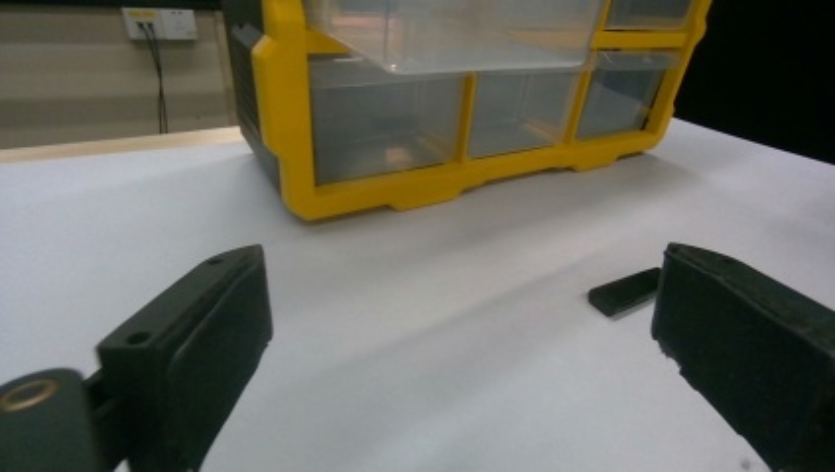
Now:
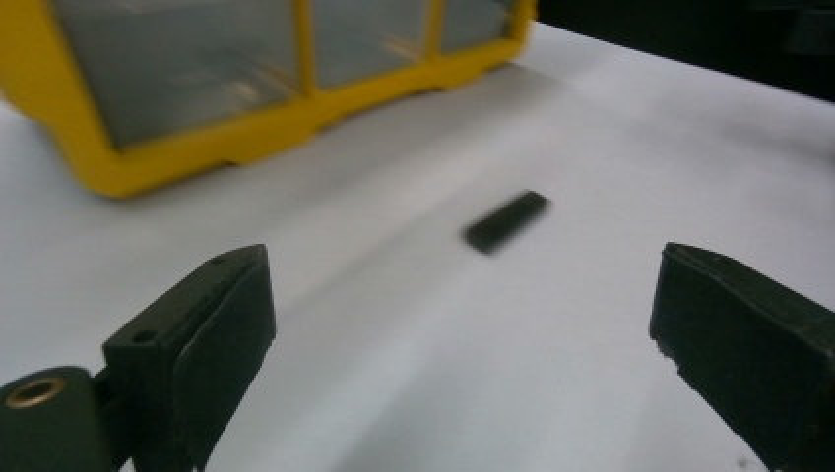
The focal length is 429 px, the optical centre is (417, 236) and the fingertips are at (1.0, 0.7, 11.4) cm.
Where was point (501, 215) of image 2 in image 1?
[627, 285]
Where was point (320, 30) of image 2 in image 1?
[478, 110]
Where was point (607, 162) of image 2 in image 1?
[742, 253]
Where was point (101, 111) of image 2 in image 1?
[313, 155]
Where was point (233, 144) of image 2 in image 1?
[397, 193]
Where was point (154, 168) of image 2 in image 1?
[337, 203]
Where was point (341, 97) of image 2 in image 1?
[487, 166]
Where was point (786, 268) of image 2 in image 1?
out of view
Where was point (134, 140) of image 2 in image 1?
[327, 181]
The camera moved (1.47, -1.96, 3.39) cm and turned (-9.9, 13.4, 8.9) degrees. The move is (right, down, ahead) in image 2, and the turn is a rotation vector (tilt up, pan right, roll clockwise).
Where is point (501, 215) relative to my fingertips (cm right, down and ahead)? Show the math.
In image 1: (627, 285)
Lens distortion: small
Corrected for the turn = (627, 285) rotated by (9.9, -13.4, -8.9) degrees = (513, 187)
Parallax in y = 187 − 215 = -28 px
Pixels from centre = 187 − 236 = -49 px
Depth = (focal length × move down − pixels from centre × move ahead) ÷ parallax = (429 × (-1.96) − (-49) × 3.39) ÷ (-28) = (-840.84 − (-166.11)) ÷ (-28) = -674.73 ÷ (-28) = 24.1 cm
Right of the camera = (x − centre x) × depth ÷ focal length = (501 − 417) × 24.1 ÷ 429 = 4.7 cm
Down from the camera = (y − centre y) × depth ÷ focal length = (215 − 236) × 24.1 ÷ 429 = -1.2 cm
From the fingertips = (right, down, depth) − fingertips = (4.7, -1.2, 24.1) − (1.0, 0.7, 11.4) = (3.7, -1.9, 12.7) cm
Between the fingers? no
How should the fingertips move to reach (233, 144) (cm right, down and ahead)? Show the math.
In image 1: (397, 193)
Lens distortion: small
Corrected for the turn = (397, 193) rotated by (9.9, -13.4, -8.9) degrees = (278, 125)
Parallax in x = 278 − 233 = 45 px
Pixels from centre = 278 − 417 = -139 px
Depth = (focal length × move right − pixels from centre × move ahead) ÷ parallax = (429 × 1.47 − (-139) × 3.39) ÷ 45 = (630.63 − (-471.21)) ÷ 45 = 1101.84 ÷ 45 = 24.5 cm
Right of the camera ≈ -10.6 cm
Down from the camera ≈ -5.3 cm
From the fingertips = (right, down, depth) − fingertips = (-10.6, -5.3, 24.5) − (1.0, 0.7, 11.4) = (-11.6, -6.0, 13.1) cm
Between the fingers? no
